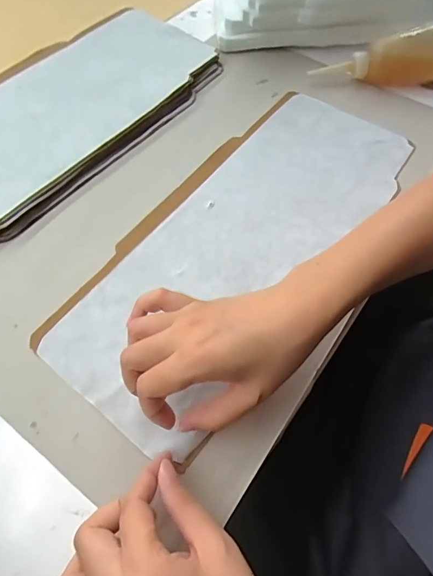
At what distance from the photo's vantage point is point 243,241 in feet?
1.248

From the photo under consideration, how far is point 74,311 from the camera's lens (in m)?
0.352

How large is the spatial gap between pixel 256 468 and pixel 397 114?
429 millimetres

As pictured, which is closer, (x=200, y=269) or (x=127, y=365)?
(x=127, y=365)

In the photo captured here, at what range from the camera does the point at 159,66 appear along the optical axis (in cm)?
47.8

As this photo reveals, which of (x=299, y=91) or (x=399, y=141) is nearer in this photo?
(x=399, y=141)

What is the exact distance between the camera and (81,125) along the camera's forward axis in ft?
1.429

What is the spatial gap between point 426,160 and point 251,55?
27.2 cm

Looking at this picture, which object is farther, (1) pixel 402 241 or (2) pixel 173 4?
(2) pixel 173 4

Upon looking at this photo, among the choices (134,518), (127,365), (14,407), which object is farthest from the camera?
(14,407)

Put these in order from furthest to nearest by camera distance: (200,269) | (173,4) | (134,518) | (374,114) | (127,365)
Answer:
(173,4)
(374,114)
(200,269)
(127,365)
(134,518)

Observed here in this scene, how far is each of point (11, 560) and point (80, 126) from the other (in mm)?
397

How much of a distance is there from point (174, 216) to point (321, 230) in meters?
0.150

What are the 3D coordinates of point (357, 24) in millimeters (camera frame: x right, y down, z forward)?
(189, -355, 497)

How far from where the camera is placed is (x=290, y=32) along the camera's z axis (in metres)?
0.492

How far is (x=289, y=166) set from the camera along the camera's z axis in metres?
0.424

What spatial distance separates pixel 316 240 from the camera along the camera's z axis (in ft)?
1.248

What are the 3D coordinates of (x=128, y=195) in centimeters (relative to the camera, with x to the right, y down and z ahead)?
(-9.3, -9.9, 41.3)

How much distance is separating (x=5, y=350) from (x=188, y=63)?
1.280 feet

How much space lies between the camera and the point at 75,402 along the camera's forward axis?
0.316 metres

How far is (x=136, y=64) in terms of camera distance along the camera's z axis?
0.480 m

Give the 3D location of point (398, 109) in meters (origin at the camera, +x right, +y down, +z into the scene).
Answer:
(0.225, -0.222, 0.461)

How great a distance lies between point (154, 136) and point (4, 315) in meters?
0.244
